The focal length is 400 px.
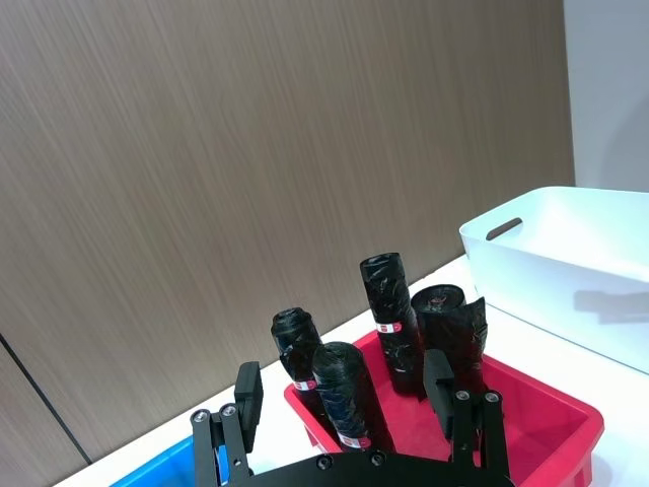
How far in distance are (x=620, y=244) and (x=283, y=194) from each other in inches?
18.79

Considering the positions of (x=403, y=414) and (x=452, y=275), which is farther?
(x=452, y=275)

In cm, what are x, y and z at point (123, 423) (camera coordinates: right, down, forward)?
(-26.9, 24.6, 52.4)

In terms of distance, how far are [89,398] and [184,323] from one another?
0.143m

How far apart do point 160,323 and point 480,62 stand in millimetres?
655

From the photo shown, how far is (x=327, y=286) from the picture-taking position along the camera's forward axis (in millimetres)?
631

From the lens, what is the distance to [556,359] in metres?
0.456

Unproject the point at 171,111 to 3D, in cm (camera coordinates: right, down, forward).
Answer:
(-18.9, -15.5, 48.7)

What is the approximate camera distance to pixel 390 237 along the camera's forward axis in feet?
2.194

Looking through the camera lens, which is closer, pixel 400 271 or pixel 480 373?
pixel 480 373

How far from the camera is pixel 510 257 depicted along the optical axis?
0.492m

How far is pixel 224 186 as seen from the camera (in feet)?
1.745

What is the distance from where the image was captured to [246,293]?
22.53 inches

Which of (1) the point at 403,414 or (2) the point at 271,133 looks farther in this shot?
(2) the point at 271,133

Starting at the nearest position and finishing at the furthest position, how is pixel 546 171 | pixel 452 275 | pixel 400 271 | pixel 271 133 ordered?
1. pixel 400 271
2. pixel 271 133
3. pixel 452 275
4. pixel 546 171

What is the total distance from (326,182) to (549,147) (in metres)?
0.503

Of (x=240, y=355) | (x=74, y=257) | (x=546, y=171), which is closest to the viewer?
(x=74, y=257)

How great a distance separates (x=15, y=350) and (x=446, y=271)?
0.633 meters

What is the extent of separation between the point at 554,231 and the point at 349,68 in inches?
16.07

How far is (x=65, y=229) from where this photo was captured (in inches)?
18.08

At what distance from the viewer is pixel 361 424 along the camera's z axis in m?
0.306

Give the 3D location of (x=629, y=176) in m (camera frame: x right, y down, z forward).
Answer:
(0.578, -0.118, 0.754)

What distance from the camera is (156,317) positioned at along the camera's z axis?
0.521 meters
